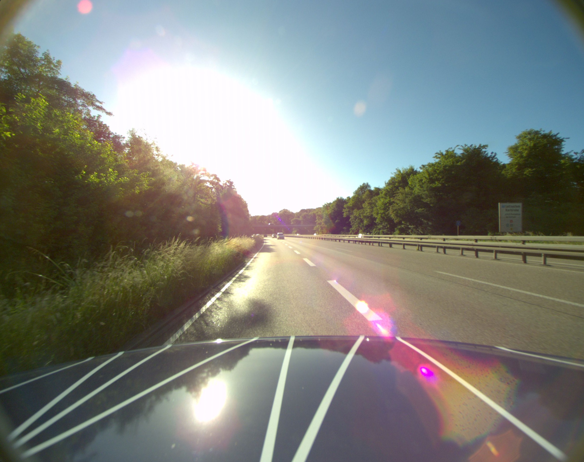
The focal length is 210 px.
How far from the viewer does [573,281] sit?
5.94m

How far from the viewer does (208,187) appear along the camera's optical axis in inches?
1477

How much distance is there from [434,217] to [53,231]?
3911cm

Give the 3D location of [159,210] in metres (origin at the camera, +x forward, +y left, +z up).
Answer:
(10.79, 7.05, 1.19)

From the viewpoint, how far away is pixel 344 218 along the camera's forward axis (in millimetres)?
78896

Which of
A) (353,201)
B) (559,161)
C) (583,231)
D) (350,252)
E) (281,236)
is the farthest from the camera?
(353,201)

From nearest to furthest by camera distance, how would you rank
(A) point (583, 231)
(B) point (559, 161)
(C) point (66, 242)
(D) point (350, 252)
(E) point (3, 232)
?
(E) point (3, 232), (C) point (66, 242), (D) point (350, 252), (A) point (583, 231), (B) point (559, 161)

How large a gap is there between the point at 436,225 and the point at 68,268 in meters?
39.6

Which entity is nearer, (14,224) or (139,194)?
(14,224)

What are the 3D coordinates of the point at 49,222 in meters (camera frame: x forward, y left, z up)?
(5.92, 7.03, 0.31)

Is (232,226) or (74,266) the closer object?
(74,266)

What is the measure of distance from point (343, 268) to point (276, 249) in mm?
12653

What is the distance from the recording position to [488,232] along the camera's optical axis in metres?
25.8

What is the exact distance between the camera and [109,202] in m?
7.99

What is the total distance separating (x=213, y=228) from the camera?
21395mm

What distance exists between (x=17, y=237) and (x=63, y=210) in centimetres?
175

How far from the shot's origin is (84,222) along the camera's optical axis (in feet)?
23.7

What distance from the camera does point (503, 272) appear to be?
7262 millimetres

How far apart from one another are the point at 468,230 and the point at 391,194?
18.1 m

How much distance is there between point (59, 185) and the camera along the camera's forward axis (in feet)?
21.4

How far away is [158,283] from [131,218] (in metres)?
7.54

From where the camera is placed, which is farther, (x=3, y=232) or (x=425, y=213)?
(x=425, y=213)

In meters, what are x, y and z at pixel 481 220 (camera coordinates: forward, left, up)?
(26.03, -23.90, 1.64)
